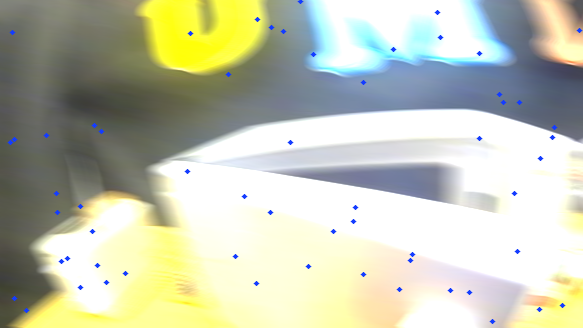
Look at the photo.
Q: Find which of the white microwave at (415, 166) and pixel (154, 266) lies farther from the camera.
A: pixel (154, 266)
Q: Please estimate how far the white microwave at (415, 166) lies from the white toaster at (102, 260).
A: 0.466 m
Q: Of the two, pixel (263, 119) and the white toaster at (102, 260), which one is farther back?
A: pixel (263, 119)
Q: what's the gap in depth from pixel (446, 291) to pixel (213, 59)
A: 0.570 m
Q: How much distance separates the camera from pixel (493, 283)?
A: 0.072 m
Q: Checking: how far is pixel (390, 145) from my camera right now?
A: 0.240 m
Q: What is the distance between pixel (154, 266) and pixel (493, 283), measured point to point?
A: 0.586 m
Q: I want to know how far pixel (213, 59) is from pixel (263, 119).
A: 0.207 m
